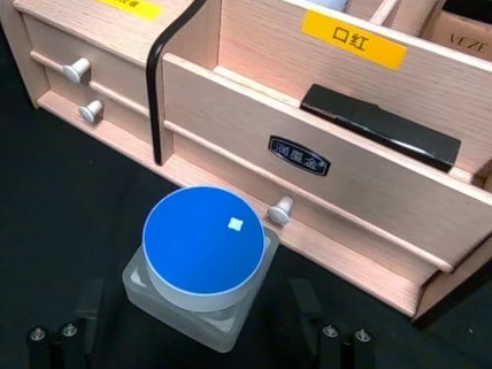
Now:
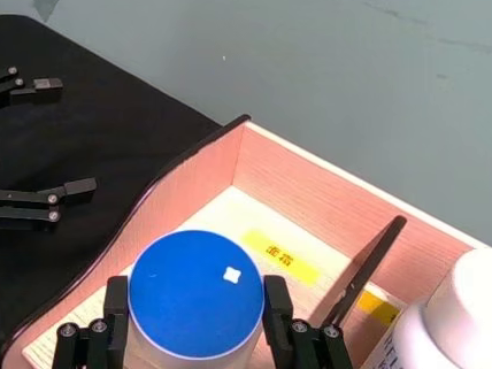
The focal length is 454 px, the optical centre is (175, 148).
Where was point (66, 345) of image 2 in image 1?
on the gripper
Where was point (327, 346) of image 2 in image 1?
on the gripper
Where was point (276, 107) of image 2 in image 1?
out of view
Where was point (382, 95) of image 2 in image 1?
out of view
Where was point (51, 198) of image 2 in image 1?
out of view
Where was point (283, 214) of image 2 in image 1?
out of view
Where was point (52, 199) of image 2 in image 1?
out of view
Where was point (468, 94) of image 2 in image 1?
out of view
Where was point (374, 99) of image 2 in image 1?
out of view
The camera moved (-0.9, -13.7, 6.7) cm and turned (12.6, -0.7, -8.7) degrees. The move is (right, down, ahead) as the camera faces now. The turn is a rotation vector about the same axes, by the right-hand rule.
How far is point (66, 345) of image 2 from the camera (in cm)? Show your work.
In image 1: it moves with the camera, so can't triangulate
Depth by eye ≈ 13.1 cm
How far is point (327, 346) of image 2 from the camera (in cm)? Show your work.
In image 1: it moves with the camera, so can't triangulate
Depth by eye ≈ 13.1 cm
